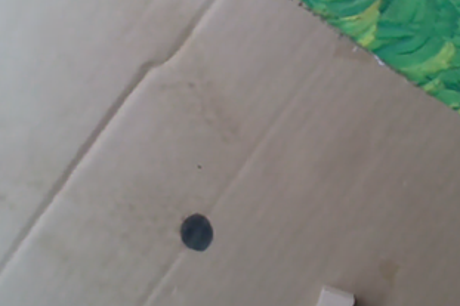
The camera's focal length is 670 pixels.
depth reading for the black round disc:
42.2 cm
